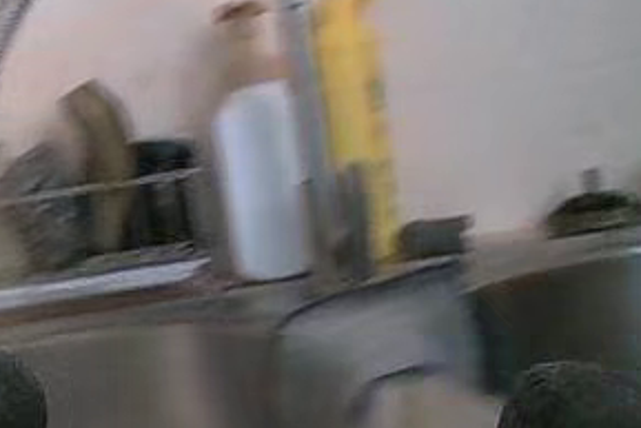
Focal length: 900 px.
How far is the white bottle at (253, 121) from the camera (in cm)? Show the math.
Actual span ~ 18.5 cm
Edges: (237, 6), (275, 278)
Span in the image = sqrt((275 - 237)**2 + (278 - 6)**2) = 275 px
Depth = focal length * actual span / span in the image = 900 * 18.5 / 275 = 60.5 cm
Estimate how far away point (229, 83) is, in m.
0.626
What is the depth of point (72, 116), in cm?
59.7
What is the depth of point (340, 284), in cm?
55.0
